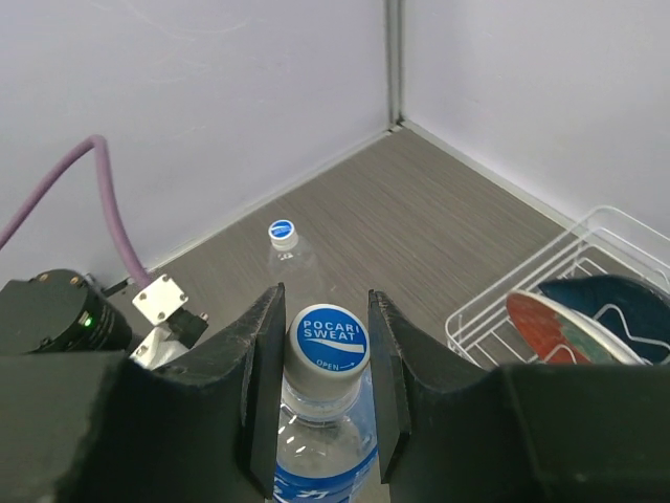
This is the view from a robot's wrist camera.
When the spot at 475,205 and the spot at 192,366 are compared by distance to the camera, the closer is the spot at 192,366.
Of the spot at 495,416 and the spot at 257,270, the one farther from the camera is the spot at 257,270.
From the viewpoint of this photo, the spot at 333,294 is 656mm away.
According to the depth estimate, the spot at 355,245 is 714mm from the camera.
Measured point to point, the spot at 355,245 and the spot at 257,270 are 175mm apart.
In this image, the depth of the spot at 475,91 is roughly 732mm.
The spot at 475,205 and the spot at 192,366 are 721mm apart.
